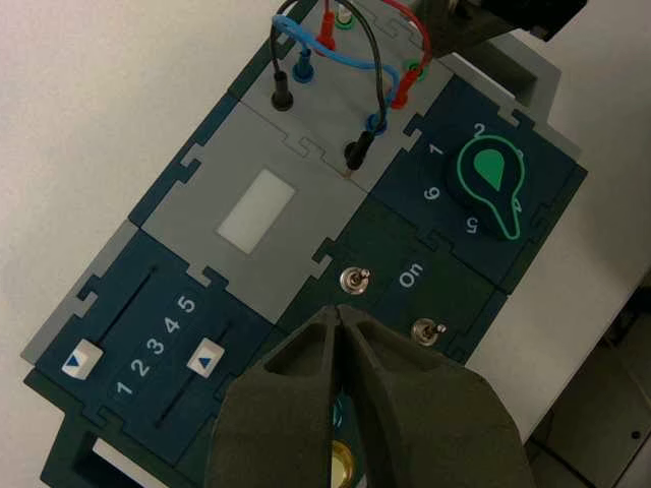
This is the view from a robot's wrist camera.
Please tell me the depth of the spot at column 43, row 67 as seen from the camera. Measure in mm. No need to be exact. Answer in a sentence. The spot at column 43, row 67 lies at roughly 327 millimeters from the camera.
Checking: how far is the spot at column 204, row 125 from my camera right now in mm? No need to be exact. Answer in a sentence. The estimated depth of the spot at column 204, row 125 from the camera is 254 millimeters.
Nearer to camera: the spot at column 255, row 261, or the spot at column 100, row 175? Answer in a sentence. Of the spot at column 100, row 175 and the spot at column 255, row 261, the one nearer the lens is the spot at column 255, row 261.
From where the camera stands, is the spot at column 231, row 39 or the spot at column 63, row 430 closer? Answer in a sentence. Between the spot at column 231, row 39 and the spot at column 63, row 430, the one closer to the camera is the spot at column 63, row 430.
